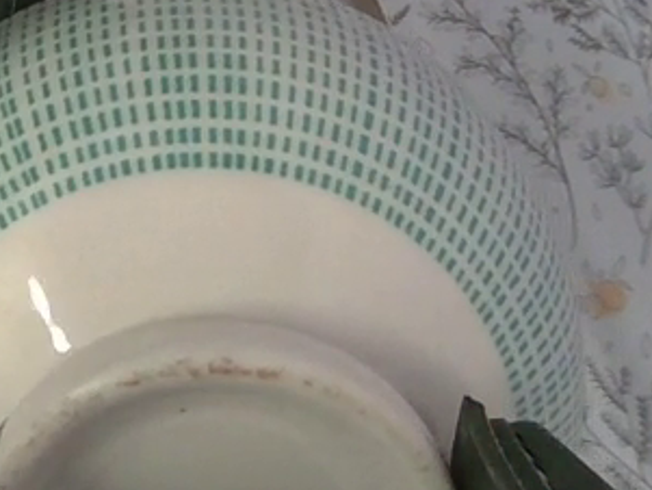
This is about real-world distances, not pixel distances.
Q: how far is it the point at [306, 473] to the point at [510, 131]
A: Somewhere around 33.8 cm.
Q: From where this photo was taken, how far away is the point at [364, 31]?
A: Close to 11.6 cm.
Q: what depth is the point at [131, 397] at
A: 8.2 cm or so.
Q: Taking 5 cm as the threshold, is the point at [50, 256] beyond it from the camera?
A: Yes
